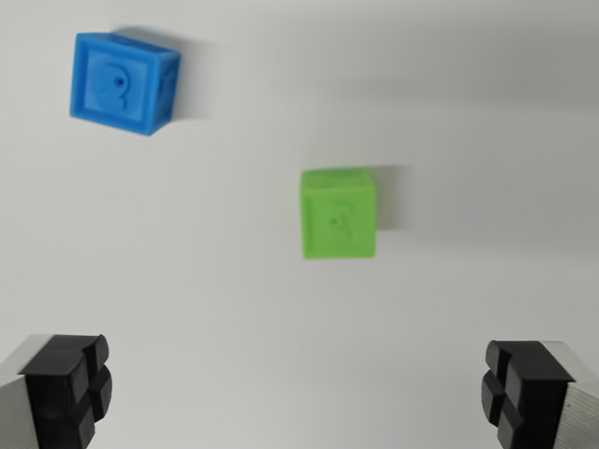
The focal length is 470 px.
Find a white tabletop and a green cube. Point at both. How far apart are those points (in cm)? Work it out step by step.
White tabletop: at (234, 309), depth ≈ 42.3 cm
Green cube: at (338, 213), depth ≈ 33.6 cm
Offset in the image plane ≈ 12.0 cm
Depth offset = 42.3 - 33.6 = 8.7 cm
Distance = √(offset in the image plane² + depth offset²) = √(12.0² + 8.7²) = 14.8 cm
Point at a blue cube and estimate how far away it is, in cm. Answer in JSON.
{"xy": [124, 83], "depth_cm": 30.9}
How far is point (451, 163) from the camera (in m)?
0.372
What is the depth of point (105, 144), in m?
0.374
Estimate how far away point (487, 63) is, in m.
0.345
